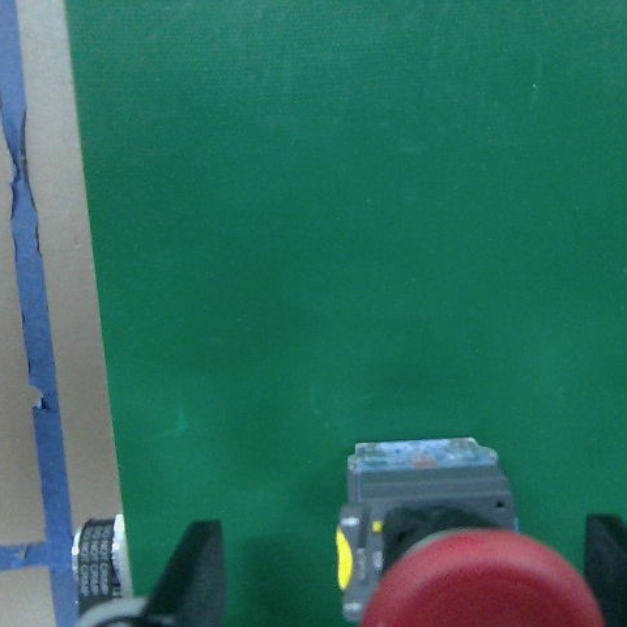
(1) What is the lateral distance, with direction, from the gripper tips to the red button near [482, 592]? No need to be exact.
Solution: 1 cm to the right.
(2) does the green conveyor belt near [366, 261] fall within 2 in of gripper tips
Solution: No.
